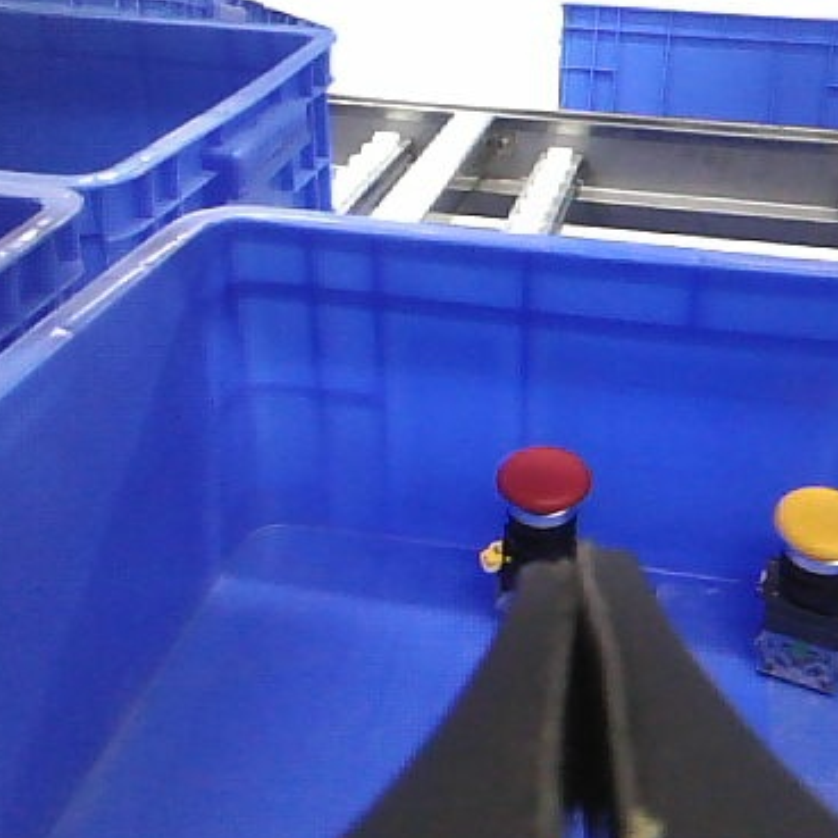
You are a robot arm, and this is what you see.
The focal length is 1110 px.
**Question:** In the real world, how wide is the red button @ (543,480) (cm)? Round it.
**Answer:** Best guess: 4 cm.

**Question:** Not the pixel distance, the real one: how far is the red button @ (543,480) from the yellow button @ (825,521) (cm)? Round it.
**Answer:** Looks like 11 cm.

